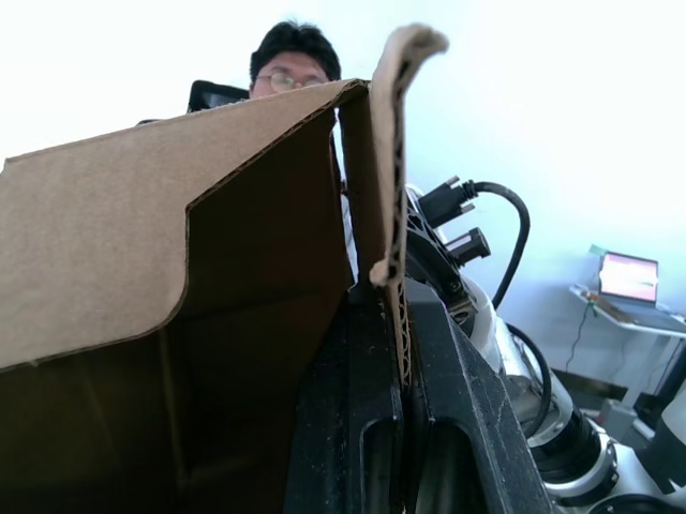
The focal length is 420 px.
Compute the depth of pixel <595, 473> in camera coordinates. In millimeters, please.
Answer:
285 millimeters.
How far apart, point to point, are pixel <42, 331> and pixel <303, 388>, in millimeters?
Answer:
38 millimeters.
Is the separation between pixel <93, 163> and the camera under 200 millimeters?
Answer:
Yes.
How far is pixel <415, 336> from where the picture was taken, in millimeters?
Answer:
69 millimeters.
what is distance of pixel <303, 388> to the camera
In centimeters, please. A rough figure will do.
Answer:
6 centimeters.
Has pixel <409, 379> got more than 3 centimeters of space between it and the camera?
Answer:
Yes.
